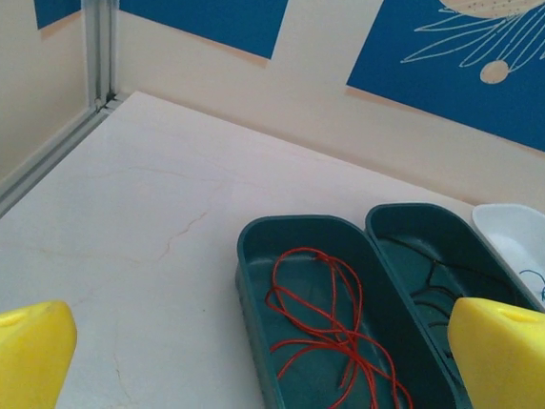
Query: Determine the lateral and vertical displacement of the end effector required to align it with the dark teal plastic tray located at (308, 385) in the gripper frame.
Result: 1.9 in to the right, then 10.1 in down
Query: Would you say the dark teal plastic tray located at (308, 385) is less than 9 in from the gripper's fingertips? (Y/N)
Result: N
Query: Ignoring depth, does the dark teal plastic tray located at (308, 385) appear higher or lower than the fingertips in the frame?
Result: lower
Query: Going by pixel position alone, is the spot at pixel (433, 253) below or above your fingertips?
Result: above
